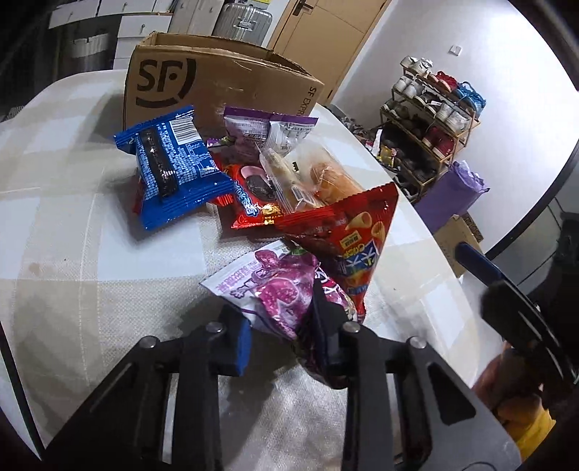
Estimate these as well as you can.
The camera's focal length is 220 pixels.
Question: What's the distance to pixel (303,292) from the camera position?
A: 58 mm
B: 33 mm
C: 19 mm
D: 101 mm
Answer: D

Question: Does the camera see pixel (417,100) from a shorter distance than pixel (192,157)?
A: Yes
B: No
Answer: B

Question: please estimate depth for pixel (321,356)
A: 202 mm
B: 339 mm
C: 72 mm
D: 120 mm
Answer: C

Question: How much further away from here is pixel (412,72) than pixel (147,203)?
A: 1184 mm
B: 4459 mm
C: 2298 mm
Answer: A

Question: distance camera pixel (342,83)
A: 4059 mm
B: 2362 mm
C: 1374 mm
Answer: B

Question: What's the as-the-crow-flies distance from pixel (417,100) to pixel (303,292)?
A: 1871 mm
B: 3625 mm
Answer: A

